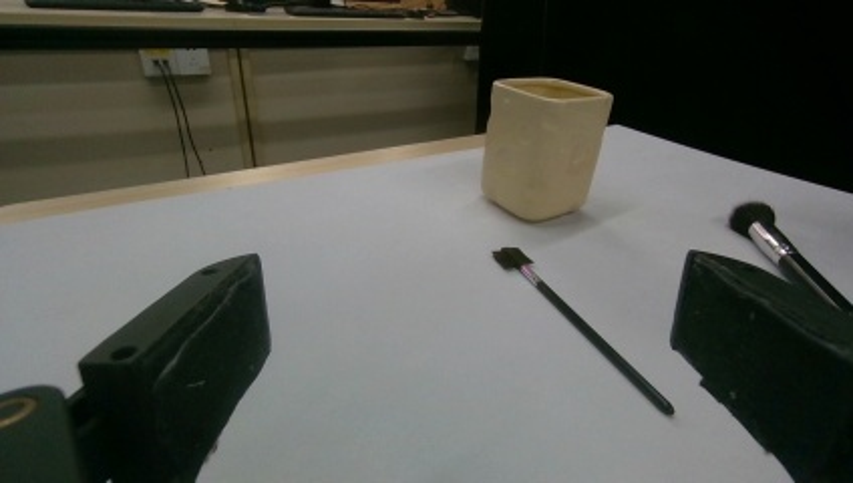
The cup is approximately 0.10 m in width.
